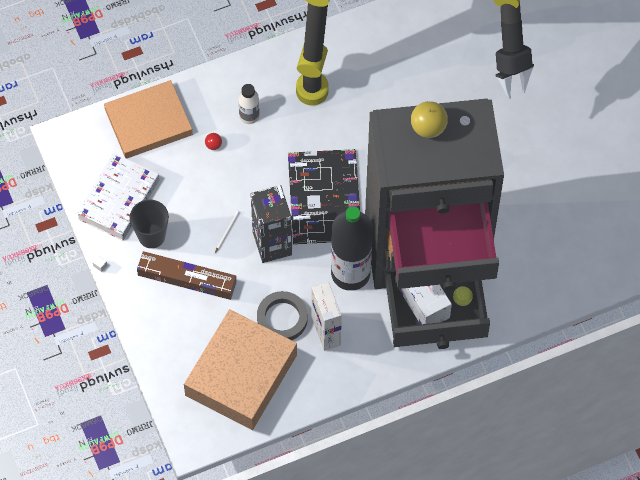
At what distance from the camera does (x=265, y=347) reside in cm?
537.9

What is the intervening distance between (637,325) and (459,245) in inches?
16.86

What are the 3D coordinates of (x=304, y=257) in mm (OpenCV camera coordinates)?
(-35, 39, 5547)

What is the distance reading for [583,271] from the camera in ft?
18.159

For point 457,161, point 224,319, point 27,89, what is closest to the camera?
point 457,161

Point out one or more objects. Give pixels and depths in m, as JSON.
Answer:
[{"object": "bottle", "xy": [351, 249], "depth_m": 5.313}, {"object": "book", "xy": [321, 192], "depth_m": 5.605}]

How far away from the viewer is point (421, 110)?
16.553 ft

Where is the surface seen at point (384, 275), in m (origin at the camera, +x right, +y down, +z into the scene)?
(0.143, 0.079, 5.512)

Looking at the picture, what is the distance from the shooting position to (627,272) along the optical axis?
5534 mm

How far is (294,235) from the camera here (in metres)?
5.560

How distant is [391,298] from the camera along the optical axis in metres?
5.415

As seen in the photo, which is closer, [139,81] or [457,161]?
[457,161]

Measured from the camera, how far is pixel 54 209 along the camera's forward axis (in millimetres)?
6384

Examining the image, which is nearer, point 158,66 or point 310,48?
point 310,48

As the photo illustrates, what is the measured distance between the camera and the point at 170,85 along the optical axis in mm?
5694

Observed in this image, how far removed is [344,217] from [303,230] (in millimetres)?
303

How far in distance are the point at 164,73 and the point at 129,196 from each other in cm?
103.9

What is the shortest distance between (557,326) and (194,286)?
808mm
